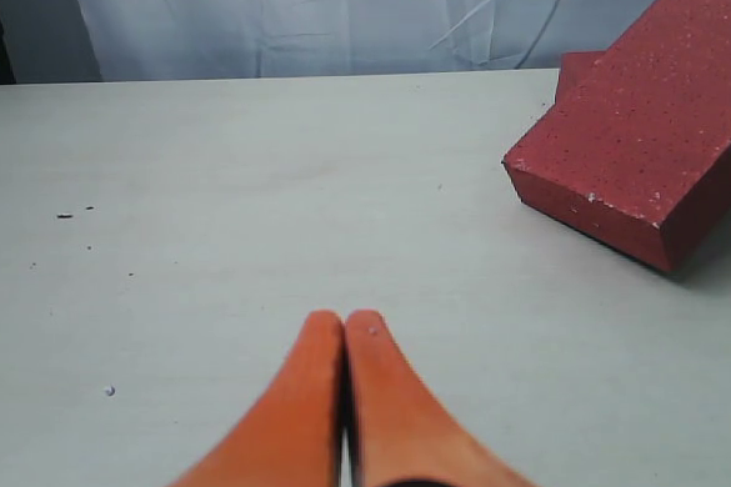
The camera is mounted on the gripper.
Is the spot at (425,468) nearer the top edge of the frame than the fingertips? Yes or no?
no
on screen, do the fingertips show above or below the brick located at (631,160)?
below
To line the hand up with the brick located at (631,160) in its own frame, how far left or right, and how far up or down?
7.1 in right and 1.7 in down
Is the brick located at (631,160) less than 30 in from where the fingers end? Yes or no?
yes
